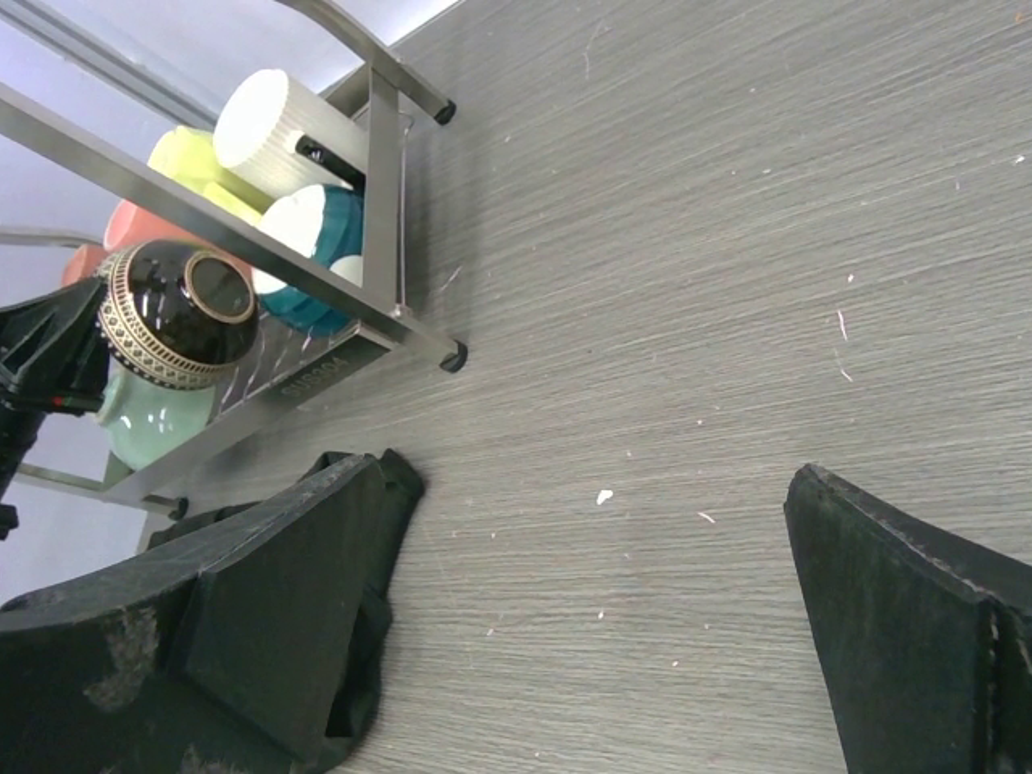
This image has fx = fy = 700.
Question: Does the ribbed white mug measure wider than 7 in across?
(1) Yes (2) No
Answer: (2) No

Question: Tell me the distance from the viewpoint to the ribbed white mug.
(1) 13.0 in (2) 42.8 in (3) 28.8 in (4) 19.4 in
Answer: (4) 19.4 in

